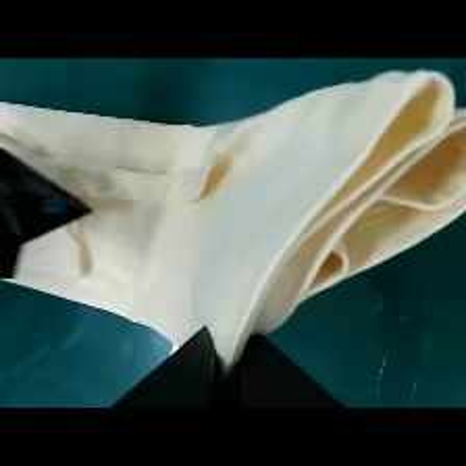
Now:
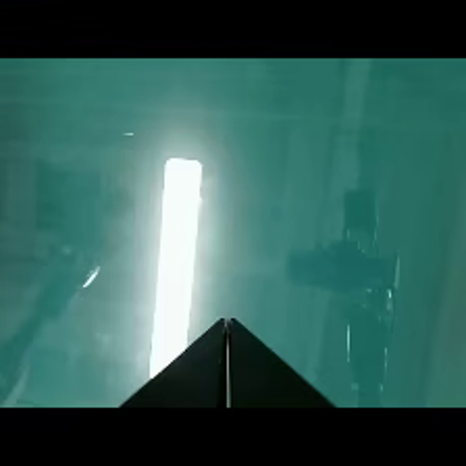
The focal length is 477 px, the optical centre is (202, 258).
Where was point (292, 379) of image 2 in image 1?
on the gripper
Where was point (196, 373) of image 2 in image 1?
on the gripper
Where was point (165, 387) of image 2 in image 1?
on the gripper
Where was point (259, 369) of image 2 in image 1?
on the gripper
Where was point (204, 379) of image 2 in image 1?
on the gripper
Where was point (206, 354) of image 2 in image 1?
on the gripper
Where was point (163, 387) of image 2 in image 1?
on the gripper
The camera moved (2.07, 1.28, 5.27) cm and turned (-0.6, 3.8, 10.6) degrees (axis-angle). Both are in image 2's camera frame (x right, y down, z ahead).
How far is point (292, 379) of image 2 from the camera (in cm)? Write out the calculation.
In image 1: it moves with the camera, so can't triangulate
Depth: about 11.7 cm
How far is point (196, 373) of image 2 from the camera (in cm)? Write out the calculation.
In image 1: it moves with the camera, so can't triangulate
Depth: about 12.0 cm
